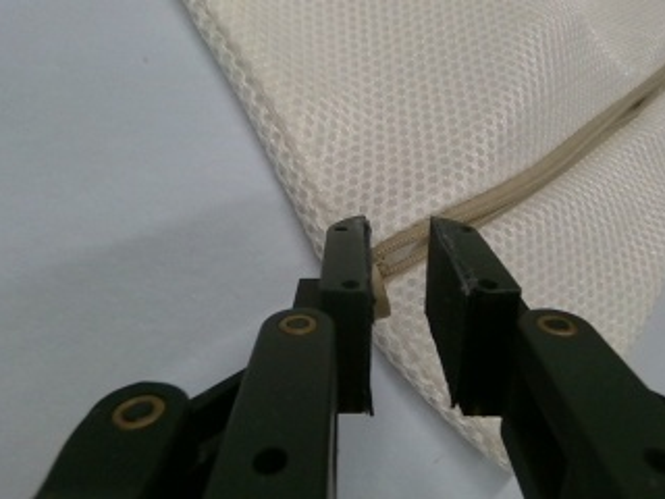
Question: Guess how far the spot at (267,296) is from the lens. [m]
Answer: 0.136 m

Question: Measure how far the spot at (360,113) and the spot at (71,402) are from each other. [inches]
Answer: 4.9 in

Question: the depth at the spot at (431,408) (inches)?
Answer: 5.9 in

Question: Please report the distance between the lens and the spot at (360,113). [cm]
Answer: 16.3 cm

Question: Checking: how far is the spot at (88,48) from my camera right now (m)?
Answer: 0.137 m

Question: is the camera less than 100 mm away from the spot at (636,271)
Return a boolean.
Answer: false

